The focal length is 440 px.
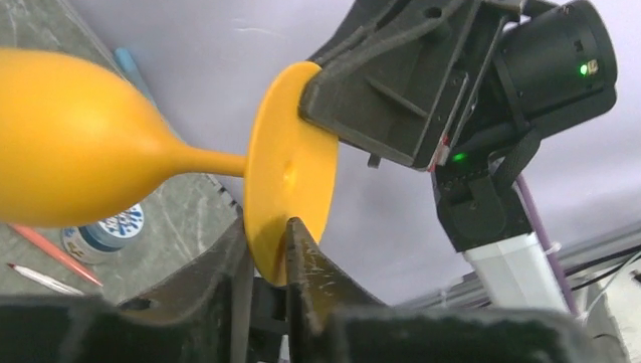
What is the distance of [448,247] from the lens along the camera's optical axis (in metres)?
0.706

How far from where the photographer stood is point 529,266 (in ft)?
1.146

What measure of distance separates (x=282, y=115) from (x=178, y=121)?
645mm

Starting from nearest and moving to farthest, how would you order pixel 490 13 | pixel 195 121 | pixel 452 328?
pixel 452 328 < pixel 490 13 < pixel 195 121

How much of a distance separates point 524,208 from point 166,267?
430 mm

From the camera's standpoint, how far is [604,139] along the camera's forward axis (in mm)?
579

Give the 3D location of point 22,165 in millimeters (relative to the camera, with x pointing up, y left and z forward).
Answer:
(6, 104, 142)

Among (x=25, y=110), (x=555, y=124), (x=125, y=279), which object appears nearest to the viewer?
(x=25, y=110)

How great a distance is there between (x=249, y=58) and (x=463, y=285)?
0.498m

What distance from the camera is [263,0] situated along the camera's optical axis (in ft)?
1.972

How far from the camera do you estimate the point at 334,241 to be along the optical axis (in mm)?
762

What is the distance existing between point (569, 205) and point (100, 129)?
644 mm

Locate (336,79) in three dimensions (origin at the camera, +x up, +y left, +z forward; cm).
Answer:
(3.4, -0.5, 14.6)

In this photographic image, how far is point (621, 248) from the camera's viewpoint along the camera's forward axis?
61.3 centimetres

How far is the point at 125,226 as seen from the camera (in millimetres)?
451

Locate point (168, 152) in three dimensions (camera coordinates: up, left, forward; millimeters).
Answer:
(10, 55, 152)

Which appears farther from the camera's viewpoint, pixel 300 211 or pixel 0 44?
pixel 0 44

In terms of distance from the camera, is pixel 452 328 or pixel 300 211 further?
pixel 300 211

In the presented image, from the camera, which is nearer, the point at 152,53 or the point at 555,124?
the point at 555,124

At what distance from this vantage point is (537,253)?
13.49 inches

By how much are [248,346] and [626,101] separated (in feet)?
1.743

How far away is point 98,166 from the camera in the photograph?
14.5 cm

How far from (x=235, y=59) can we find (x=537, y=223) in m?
0.477
